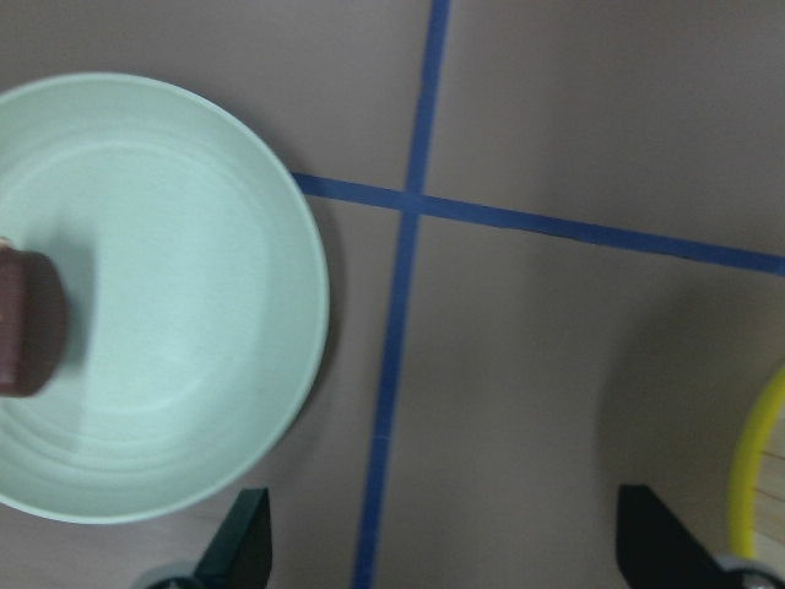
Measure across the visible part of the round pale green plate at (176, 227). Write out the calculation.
Physical size ≈ 19.4 cm
Edge pixels: (163, 84), (163, 513)
Size in pixels = 513 − 84 = 429 px
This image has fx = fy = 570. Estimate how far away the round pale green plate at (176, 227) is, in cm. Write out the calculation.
Depth = focal length × physical size ÷ size in pixels = 570 × 19.4 ÷ 429 = 25.8 cm
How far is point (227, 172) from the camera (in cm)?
26.9
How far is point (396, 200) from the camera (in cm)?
27.6
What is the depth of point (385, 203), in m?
0.276
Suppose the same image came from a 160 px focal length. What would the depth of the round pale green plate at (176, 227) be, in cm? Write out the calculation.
Depth = focal length × physical size ÷ size in pixels = 160 × 19.4 ÷ 429 = 7.2 cm
